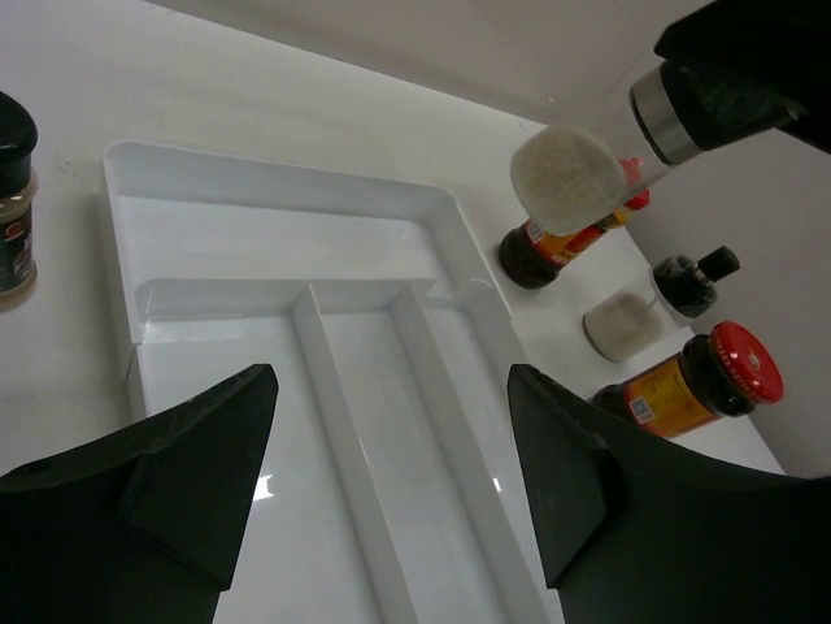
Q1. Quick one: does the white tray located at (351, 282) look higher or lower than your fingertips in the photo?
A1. Higher.

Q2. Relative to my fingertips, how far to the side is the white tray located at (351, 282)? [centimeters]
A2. Left 3.1 cm.

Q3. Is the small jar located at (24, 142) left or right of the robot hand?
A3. Left.

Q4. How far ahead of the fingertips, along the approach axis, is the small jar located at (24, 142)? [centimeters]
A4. Approx. 9.1 cm.

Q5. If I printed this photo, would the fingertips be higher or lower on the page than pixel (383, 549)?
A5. Higher.

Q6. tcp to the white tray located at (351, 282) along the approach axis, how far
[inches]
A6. Approx. 5.9 in.

